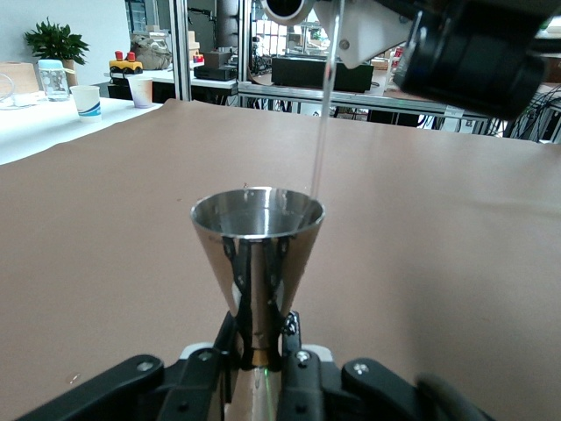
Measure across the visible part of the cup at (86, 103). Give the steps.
Physical span ≈ 5.6 cm
Opposite edges: (76, 104), (99, 102)
Span in pixels = √((99 - 76)² + (104 - 102)²) = 23 px
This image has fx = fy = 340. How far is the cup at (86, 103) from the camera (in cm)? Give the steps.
Depth = focal length · physical span / span in pixels = 340 · 5.6 / 23 = 82.8 cm
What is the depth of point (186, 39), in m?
1.050
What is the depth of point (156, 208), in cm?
47.9
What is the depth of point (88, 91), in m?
0.872
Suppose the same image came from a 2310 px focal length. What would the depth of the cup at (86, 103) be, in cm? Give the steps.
Depth = focal length · physical span / span in pixels = 2310 · 5.6 / 23 = 562.4 cm
